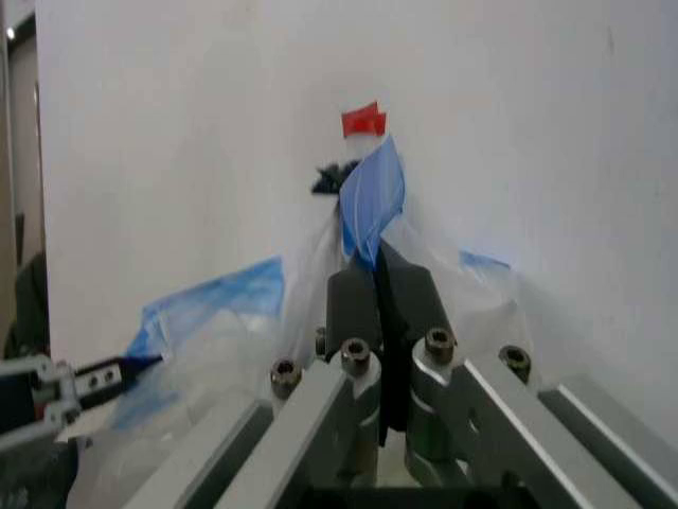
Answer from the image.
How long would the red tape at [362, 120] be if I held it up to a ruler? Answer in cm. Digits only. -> 6.1
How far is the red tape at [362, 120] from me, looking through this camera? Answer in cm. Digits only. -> 44.6
